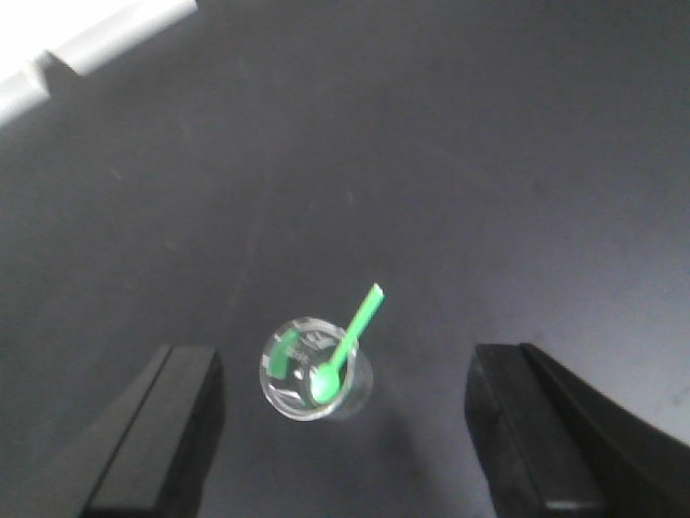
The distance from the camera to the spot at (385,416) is 30 cm.
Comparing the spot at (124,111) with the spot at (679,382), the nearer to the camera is the spot at (679,382).
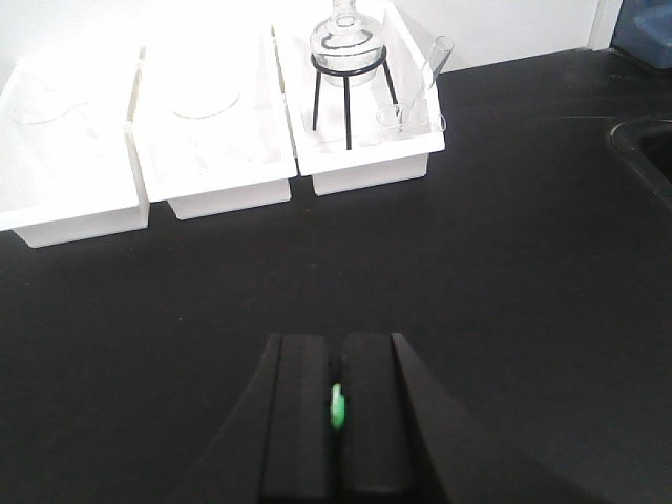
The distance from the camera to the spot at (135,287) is 52 cm.
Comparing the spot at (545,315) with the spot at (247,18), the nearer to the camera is the spot at (545,315).
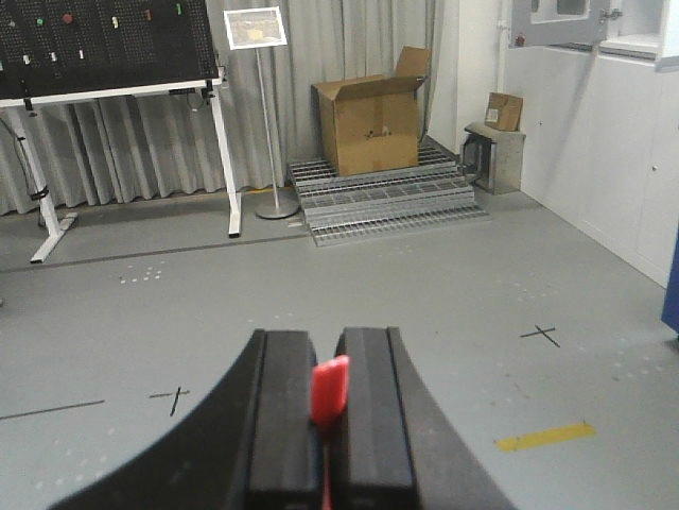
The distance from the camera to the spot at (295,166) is 332 cm.
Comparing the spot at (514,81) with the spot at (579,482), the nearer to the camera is the spot at (579,482).
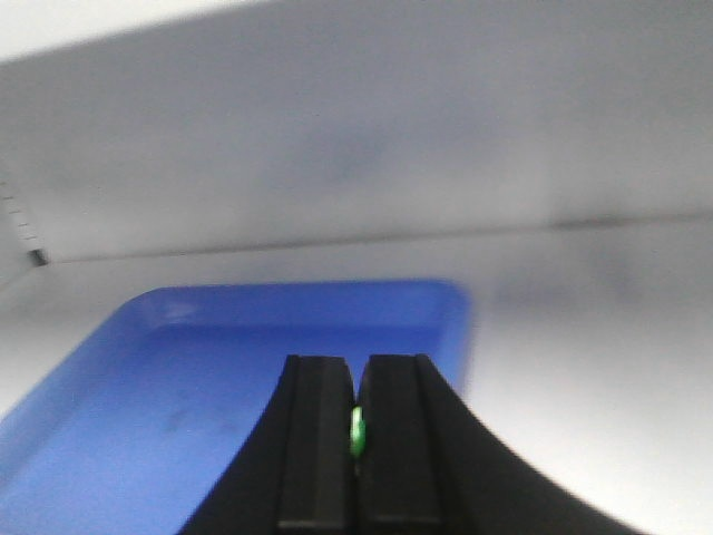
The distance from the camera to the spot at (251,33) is 52 cm.
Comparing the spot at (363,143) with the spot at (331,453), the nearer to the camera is the spot at (331,453).
